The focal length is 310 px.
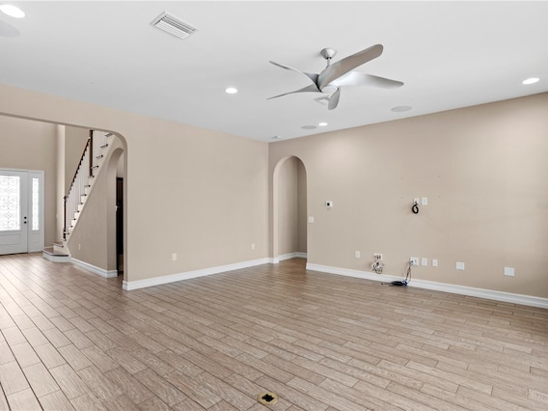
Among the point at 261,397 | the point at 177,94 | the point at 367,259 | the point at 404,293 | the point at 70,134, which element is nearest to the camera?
the point at 261,397

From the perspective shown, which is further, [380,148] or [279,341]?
[380,148]

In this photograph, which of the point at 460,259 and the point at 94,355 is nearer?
the point at 94,355

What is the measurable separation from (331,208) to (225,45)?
4.18m

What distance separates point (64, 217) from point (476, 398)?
9.76 m

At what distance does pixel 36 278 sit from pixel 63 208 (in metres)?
4.11

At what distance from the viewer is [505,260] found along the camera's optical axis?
4532mm

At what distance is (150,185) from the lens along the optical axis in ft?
16.9

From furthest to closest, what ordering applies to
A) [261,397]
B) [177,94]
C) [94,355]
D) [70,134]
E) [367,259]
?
1. [70,134]
2. [367,259]
3. [177,94]
4. [94,355]
5. [261,397]

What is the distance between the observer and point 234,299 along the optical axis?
14.7ft

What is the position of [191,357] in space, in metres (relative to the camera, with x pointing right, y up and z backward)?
(-0.76, -1.39, -2.76)

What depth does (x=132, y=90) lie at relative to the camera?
3896 millimetres

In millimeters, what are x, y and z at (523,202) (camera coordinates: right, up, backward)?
(3486, 46, -4413)

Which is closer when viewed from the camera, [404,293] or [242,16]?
[242,16]

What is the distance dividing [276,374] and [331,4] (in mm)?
2912

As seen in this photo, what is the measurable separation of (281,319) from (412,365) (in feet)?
4.95

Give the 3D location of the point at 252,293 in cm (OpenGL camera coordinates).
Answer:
(-35, -139, -479)

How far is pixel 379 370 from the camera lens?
2.59 metres

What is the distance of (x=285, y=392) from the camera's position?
7.45 feet

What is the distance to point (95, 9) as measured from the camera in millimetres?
2246

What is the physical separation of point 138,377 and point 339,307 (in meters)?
2.66

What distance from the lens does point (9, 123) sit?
330 inches

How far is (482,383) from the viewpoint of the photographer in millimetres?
2442
